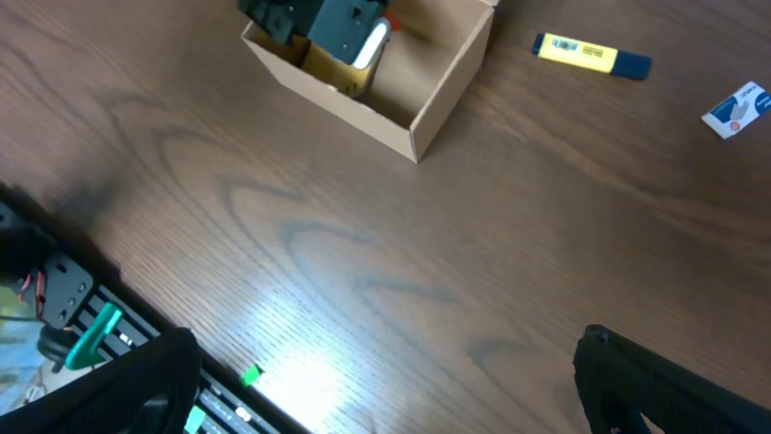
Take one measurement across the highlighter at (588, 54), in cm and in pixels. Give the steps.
Actual span ≈ 11.6 cm
Endpoints: (535, 42), (650, 70)
Span in the image = √((650 − 535)² + (70 − 42)²) = 118 px
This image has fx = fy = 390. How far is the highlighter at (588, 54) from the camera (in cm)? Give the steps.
Distance from the camera = focal length × actual span ÷ span in the image = 390 × 11.6 ÷ 118 = 38.3 cm
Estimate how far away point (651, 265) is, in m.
0.38
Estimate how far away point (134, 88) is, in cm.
49.2
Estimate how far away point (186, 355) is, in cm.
9.1
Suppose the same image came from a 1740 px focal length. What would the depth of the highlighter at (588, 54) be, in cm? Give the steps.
Distance from the camera = focal length × actual span ÷ span in the image = 1740 × 11.6 ÷ 118 = 171.1 cm
